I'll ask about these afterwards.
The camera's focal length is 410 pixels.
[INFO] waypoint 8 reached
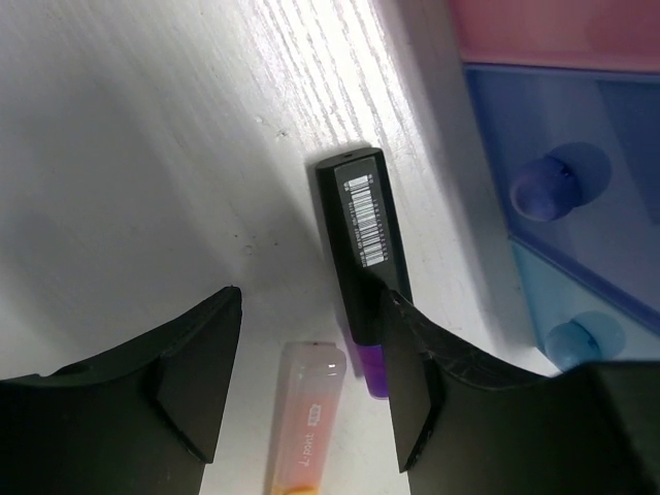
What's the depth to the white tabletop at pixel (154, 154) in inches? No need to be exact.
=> 5
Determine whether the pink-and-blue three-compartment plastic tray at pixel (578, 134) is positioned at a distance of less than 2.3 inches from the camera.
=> no
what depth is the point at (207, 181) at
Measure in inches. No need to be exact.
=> 5
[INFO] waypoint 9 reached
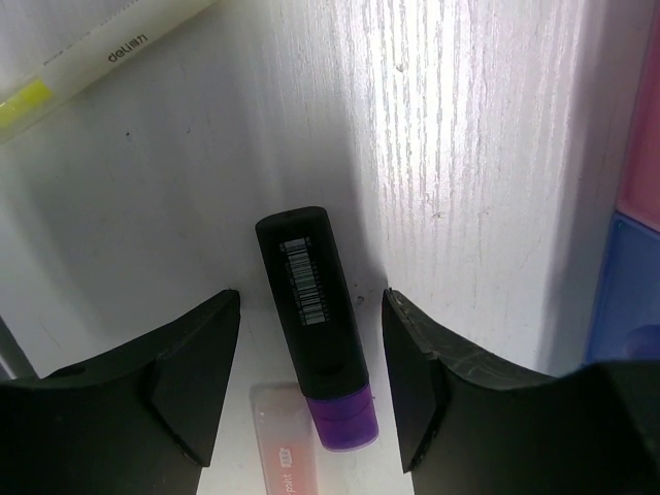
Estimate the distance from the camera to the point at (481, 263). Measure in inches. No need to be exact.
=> 6
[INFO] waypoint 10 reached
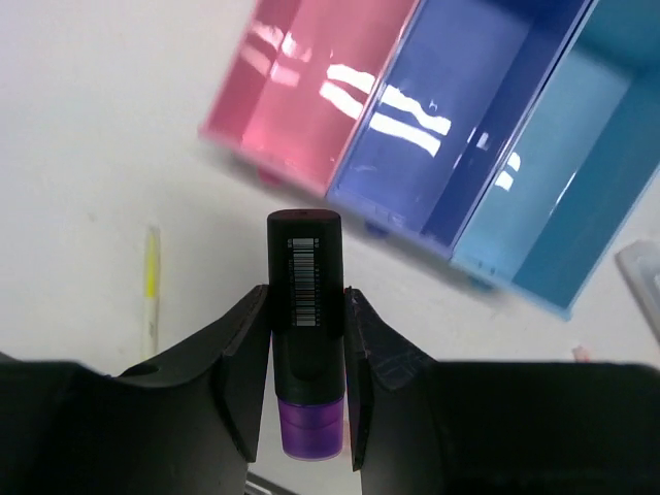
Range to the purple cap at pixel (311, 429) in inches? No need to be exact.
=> 5
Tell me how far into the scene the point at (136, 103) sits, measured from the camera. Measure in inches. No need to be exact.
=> 11
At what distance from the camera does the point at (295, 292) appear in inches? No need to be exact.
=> 5
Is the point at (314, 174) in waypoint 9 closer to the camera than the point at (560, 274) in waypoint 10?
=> yes
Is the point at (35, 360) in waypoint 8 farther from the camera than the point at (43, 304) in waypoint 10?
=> no
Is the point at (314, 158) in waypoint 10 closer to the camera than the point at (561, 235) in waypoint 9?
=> no
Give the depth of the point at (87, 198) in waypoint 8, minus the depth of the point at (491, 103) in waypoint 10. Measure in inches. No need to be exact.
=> -6
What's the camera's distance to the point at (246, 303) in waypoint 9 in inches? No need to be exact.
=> 6
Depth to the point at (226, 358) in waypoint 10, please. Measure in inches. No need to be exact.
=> 3
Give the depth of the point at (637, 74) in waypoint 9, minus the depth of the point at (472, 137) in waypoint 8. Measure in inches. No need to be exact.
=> -1
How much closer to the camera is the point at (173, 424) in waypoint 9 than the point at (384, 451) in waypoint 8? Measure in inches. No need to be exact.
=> 5
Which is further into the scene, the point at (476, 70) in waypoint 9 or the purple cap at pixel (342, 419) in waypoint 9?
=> purple cap at pixel (342, 419) in waypoint 9
